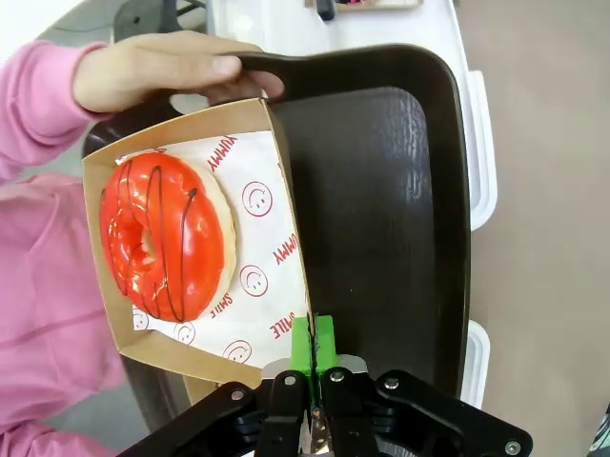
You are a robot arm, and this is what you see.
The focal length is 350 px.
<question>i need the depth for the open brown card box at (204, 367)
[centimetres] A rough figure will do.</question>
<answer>17 centimetres</answer>
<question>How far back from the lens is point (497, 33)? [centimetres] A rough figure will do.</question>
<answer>32 centimetres</answer>
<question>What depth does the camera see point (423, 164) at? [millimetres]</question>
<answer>193 millimetres</answer>
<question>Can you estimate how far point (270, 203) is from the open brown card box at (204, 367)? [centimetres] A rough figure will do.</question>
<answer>10 centimetres</answer>
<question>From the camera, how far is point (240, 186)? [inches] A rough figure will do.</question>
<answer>6 inches</answer>
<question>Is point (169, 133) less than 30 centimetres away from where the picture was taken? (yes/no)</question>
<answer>yes</answer>
